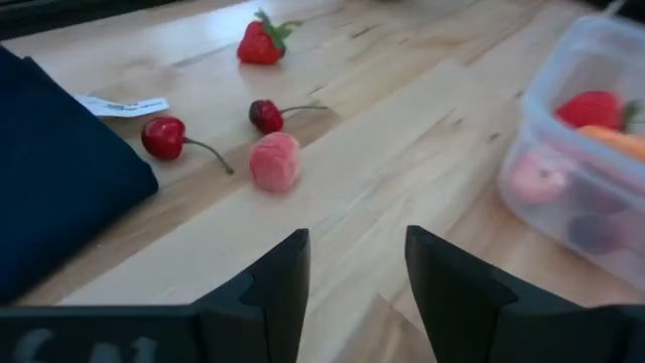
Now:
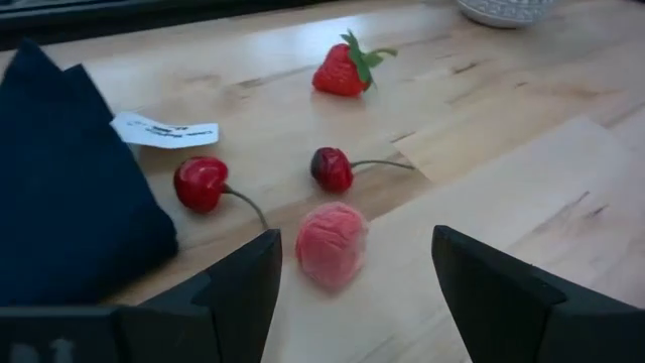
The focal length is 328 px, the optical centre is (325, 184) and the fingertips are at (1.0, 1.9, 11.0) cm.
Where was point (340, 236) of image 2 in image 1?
[280, 150]
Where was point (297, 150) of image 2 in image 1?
[235, 109]
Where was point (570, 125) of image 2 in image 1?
[441, 66]
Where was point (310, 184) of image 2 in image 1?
[252, 129]
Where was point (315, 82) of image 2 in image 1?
[240, 55]
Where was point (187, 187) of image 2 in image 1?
[153, 142]
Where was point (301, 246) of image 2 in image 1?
[254, 166]
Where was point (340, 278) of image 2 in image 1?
[285, 182]
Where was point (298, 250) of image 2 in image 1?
[252, 170]
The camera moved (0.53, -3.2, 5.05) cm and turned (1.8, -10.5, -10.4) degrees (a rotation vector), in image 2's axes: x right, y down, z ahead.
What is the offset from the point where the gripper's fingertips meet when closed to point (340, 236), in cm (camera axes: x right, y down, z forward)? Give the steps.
Same point in image 1: (280, 150)
Lens distortion: small
With the camera's turn undone = (280, 150) rotated by (-1.8, 10.5, 10.4) degrees = (346, 158)
Parallax in y = 158 − 236 = -78 px
Pixels from centre = 158 − 184 = -26 px
Depth = (focal length × move down − pixels from centre × move ahead) / parallax = (328 × (-3.2) − (-26) × 5.05) / (-78) = (-1049.6 − (-131.3)) / (-78) = -918.3 / (-78) = 11.8 cm
Right of the camera = (x − centre x) × depth / focal length = (340 − 325) × 11.8 / 328 = 0.5 cm
Down from the camera = (y − centre y) × depth / focal length = (236 − 184) × 11.8 / 328 = 1.9 cm
From the fingertips = (right, down, depth) − fingertips = (0.5, 1.9, 11.8) − (1.0, 1.9, 11.0) = (-0.5, 0.0, 0.8) cm
Between the fingers? maybe
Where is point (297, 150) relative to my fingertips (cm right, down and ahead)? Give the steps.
Same point in image 1: (235, 109)
Lens distortion: small
With the camera's turn undone = (235, 109) rotated by (-1.8, 10.5, 10.4) degrees = (311, 113)
Parallax in y = 113 − 150 = -37 px
Pixels from centre = 113 − 184 = -71 px
Depth = (focal length × move down − pixels from centre × move ahead) / parallax = (328 × (-3.2) − (-71) × 5.05) / (-37) = (-1049.6 − (-358.55)) / (-37) = -691.05 / (-37) = 18.7 cm
Right of the camera = (x − centre x) × depth / focal length = (297 − 325) × 18.7 / 328 = -1.6 cm
Down from the camera = (y − centre y) × depth / focal length = (150 − 184) × 18.7 / 328 = -1.9 cm
From the fingertips = (right, down, depth) − fingertips = (-1.6, -1.9, 18.7) − (1.0, 1.9, 11.0) = (-2.6, -3.8, 7.7) cm
Between the fingers? no
